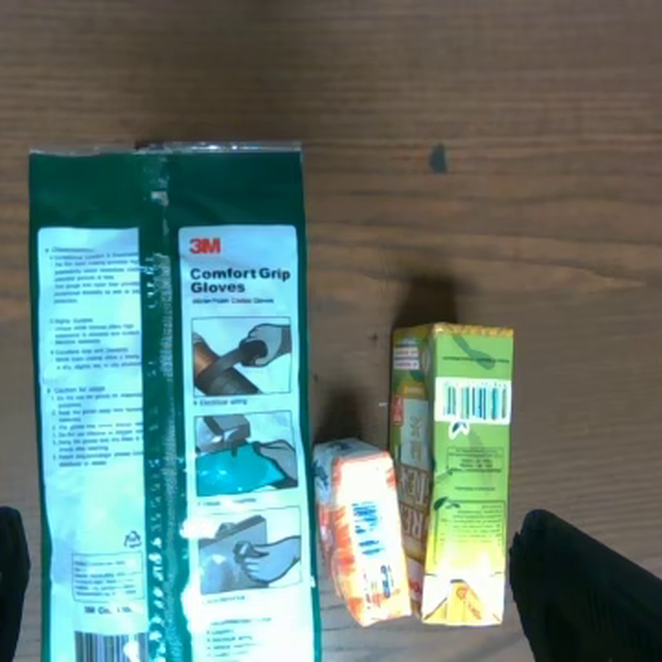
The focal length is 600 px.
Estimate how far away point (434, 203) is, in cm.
32.8
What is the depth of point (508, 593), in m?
0.32
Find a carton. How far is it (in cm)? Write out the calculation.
Pixel: (451, 357)
Edges: (451, 324), (451, 624)
Size in pixels = 624 − 324 = 300 px
True size ≈ 13.1 cm
Depth = focal length × true size ÷ size in pixels = 600 × 13.1 ÷ 300 = 26.2 cm
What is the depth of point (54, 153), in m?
0.30
